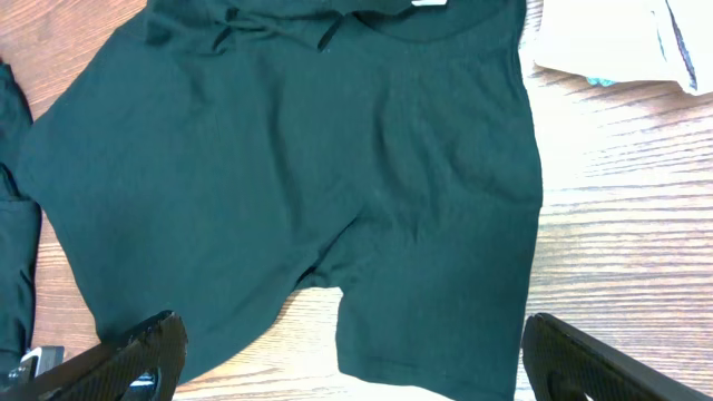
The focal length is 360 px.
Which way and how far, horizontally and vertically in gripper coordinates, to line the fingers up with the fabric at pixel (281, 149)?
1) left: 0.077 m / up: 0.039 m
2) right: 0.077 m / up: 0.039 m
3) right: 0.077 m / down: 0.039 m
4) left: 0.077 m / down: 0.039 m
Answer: 4
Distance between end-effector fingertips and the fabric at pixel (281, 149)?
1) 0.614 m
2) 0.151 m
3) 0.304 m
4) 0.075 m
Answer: 3
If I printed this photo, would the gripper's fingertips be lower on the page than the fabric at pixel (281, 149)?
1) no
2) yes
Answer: 2
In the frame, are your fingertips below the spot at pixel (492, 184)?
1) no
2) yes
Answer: 2
